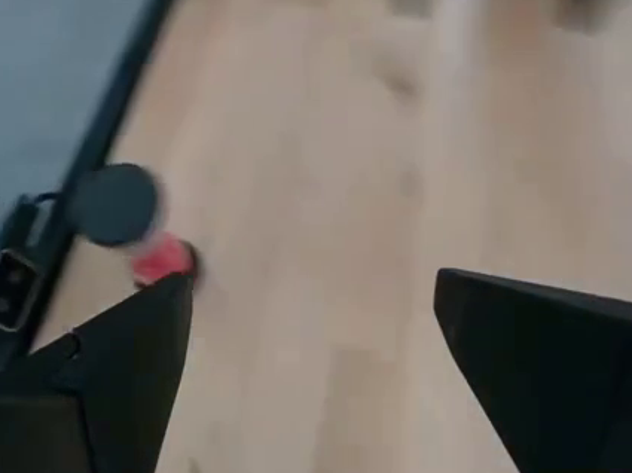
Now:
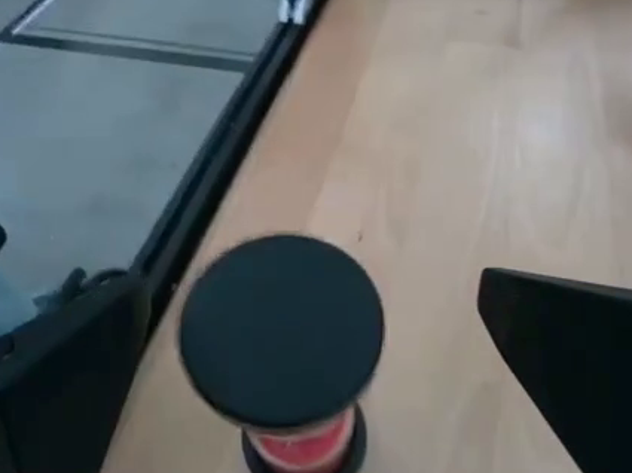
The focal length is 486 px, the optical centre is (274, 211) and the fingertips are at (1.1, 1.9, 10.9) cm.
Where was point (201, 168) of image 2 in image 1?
[107, 97]
